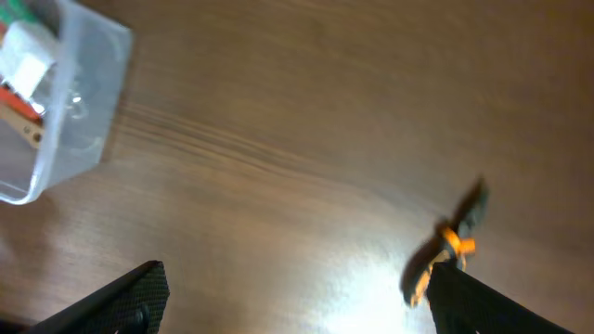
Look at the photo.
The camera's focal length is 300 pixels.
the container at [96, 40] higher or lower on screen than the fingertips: higher
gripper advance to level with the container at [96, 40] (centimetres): 21.4
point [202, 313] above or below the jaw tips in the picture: below
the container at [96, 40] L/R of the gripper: left
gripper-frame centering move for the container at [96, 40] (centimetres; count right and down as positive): (-17.8, -6.3)
